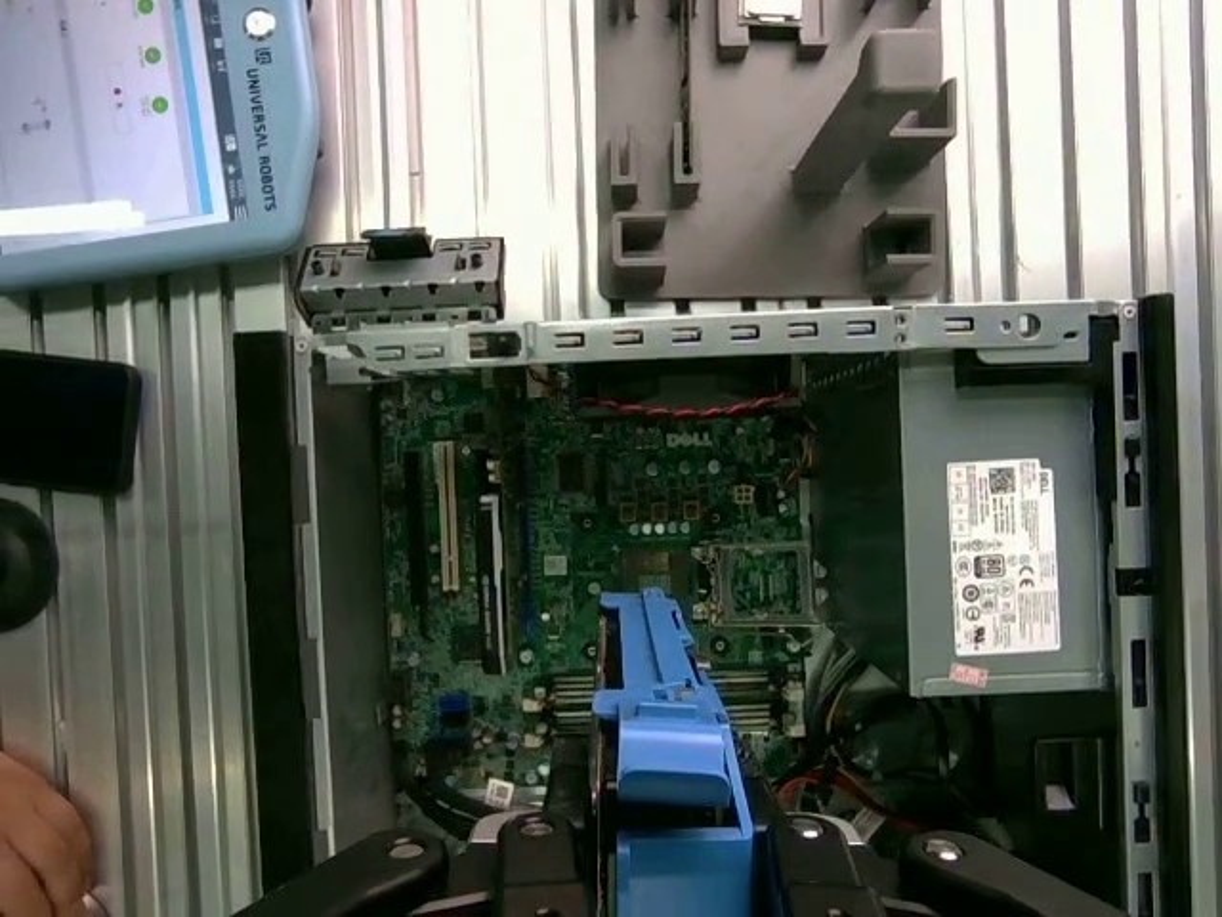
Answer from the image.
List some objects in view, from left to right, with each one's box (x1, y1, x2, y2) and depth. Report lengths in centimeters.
black smartphone: [0, 350, 141, 495]; 44.7 cm
black round object: [0, 501, 59, 632]; 45.4 cm
robot teach pendant tablet: [0, 0, 319, 292]; 42.9 cm
green motherboard: [380, 371, 819, 804]; 38.6 cm
black plastic bracket: [607, 126, 640, 210]; 43.8 cm
black plastic bracket: [611, 212, 668, 290]; 41.2 cm
black plastic bracket: [670, 122, 701, 208]; 43.4 cm
black plastic bracket: [716, 0, 829, 63]; 43.6 cm
black plastic bracket: [790, 29, 941, 201]; 31.0 cm
black plastic bracket: [863, 208, 936, 290]; 43.3 cm
black plastic bracket: [869, 80, 959, 181]; 41.0 cm

